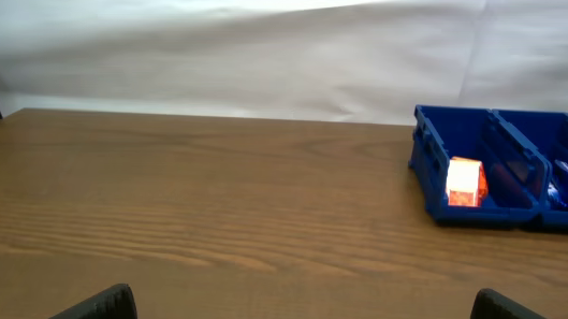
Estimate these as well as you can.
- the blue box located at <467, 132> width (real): 16 centimeters
